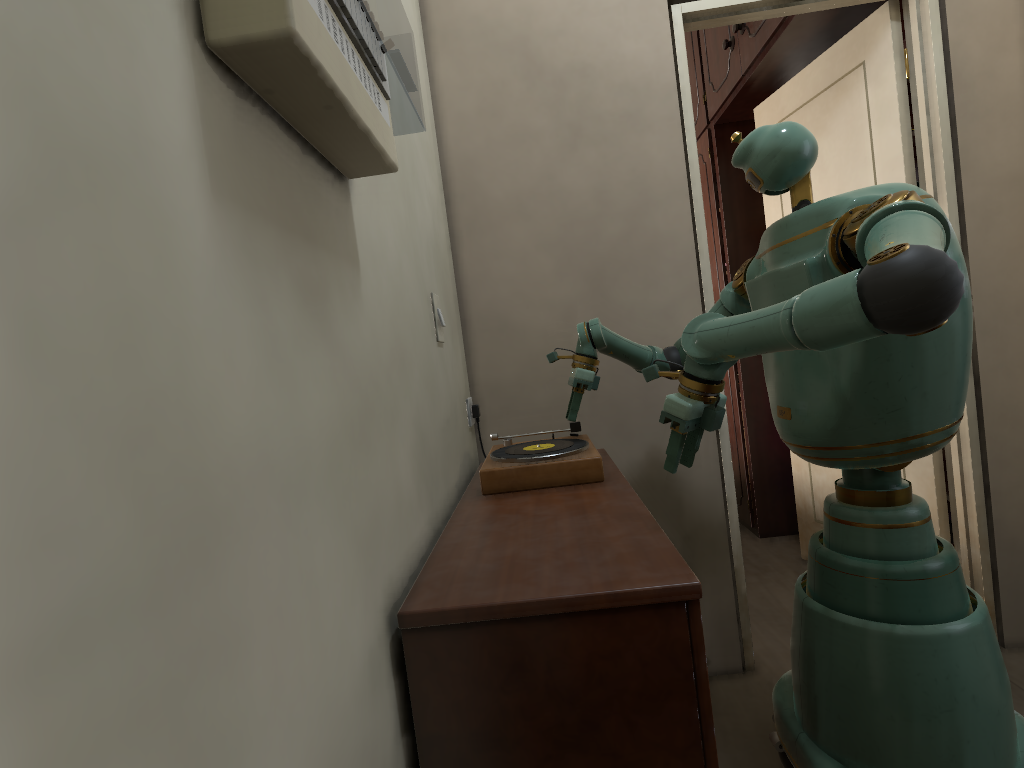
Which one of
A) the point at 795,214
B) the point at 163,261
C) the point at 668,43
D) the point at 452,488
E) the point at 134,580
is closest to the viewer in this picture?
the point at 134,580

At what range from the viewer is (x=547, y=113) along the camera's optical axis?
1.660 m

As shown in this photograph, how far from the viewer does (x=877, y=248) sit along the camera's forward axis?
638mm

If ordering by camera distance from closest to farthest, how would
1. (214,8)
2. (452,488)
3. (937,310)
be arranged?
1. (214,8)
2. (937,310)
3. (452,488)

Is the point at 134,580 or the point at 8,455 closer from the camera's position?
the point at 8,455

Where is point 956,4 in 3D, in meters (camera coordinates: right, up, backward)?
(1.310, 1.119, -1.586)

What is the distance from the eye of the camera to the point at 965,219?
5.292ft

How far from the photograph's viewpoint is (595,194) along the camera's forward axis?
1664 millimetres

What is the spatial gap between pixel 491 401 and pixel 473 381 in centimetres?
8.6

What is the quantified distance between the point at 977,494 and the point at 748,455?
1.165 meters

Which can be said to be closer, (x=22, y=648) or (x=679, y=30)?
(x=22, y=648)

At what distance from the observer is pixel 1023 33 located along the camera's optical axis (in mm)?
1580

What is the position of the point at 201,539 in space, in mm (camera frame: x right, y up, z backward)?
(-202, -101, -350)

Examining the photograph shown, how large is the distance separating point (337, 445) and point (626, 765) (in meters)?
0.540

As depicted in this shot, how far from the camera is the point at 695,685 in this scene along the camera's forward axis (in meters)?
0.678

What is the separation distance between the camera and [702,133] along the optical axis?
286.6 cm

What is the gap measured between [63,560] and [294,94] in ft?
1.437

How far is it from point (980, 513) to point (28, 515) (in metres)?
2.211

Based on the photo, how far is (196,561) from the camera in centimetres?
34.2

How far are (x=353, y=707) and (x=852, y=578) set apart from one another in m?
0.905

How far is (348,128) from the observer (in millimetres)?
589

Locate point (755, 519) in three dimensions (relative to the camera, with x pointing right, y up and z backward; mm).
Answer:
(1276, -710, -2818)

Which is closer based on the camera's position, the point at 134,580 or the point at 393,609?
the point at 134,580
